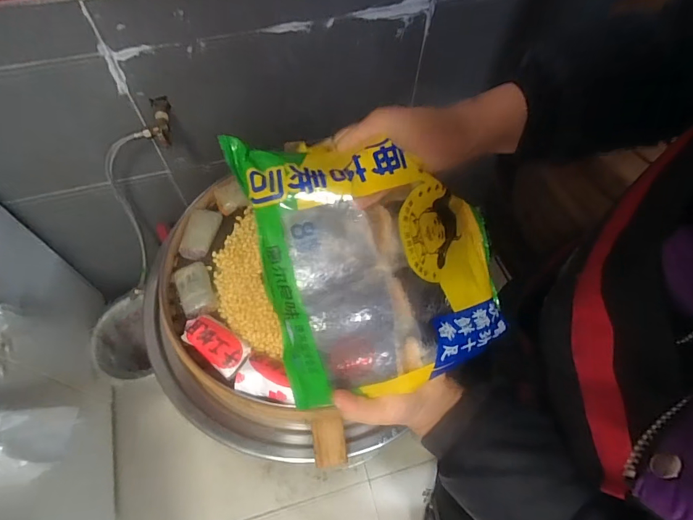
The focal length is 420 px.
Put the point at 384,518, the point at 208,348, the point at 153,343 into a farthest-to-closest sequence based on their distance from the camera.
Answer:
the point at 384,518 → the point at 153,343 → the point at 208,348

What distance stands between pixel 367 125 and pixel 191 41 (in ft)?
2.004

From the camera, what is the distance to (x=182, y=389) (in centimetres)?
71.1

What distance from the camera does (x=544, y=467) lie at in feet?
1.088

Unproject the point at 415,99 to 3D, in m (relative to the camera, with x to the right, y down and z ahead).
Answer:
(0.163, -0.379, 0.983)

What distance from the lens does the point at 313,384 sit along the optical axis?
337 mm

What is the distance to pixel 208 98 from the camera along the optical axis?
2.900 feet

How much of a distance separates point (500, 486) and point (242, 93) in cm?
85.0

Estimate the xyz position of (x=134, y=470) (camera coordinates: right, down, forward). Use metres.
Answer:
(-0.588, 0.584, 1.177)

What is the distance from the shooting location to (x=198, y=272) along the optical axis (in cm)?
73.5

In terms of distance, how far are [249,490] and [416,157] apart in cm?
125.1

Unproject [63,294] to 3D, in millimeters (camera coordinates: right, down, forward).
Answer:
(-748, 92, 1126)

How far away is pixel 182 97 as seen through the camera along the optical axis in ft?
2.835

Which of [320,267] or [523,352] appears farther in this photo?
[523,352]

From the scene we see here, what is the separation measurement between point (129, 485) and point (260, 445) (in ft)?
2.377

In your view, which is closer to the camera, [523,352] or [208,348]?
[523,352]

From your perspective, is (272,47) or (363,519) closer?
(272,47)

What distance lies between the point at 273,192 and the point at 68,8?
2.140ft

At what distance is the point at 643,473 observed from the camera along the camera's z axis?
161 millimetres

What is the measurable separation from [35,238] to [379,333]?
3.514 ft

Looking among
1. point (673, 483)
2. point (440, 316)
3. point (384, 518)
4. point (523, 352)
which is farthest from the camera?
point (384, 518)

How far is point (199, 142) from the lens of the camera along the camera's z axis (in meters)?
0.972

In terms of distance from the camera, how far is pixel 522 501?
32.8cm
